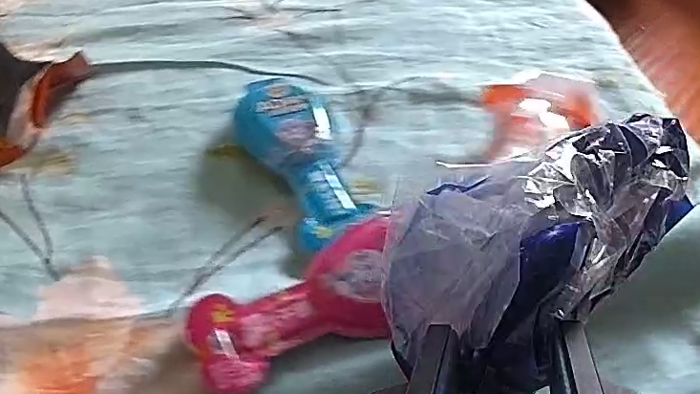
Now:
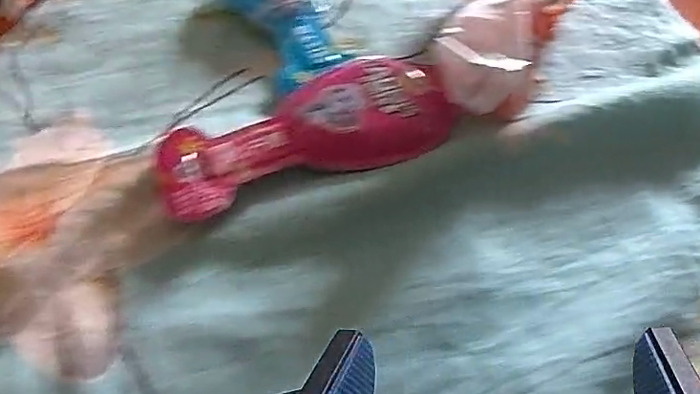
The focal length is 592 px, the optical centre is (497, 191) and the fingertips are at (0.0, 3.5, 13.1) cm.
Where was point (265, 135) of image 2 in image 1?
[293, 303]
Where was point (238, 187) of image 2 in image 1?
[271, 360]
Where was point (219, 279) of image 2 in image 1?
out of view
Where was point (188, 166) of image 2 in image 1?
[222, 339]
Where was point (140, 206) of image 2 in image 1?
[176, 374]
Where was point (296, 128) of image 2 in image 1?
[323, 297]
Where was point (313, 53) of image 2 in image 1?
[331, 203]
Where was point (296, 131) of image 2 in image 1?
[323, 300]
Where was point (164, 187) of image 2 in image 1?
[199, 358]
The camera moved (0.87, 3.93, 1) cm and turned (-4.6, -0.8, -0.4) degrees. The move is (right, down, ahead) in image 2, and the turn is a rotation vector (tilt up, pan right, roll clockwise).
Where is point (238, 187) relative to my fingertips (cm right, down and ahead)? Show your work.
In image 1: (271, 360)
Lens distortion: too large to triangulate
Depth: about 16.8 cm
Right of the camera: about -7.9 cm
Down from the camera: about -0.1 cm
Offset = (right, down, depth) - fingertips = (-7.9, -0.1, 16.8) - (0.0, 3.5, 13.1) = (-7.9, -3.6, 3.7) cm
Between the fingers? no
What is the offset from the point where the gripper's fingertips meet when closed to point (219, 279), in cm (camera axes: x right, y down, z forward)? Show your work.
In image 1: out of view, so can't triangulate
Depth: about 15.2 cm
Right of the camera: about -7.8 cm
Down from the camera: about 2.5 cm
Offset = (right, down, depth) - fingertips = (-7.8, 2.5, 15.2) - (0.0, 3.5, 13.1) = (-7.8, -1.0, 2.1) cm
Between the fingers? no
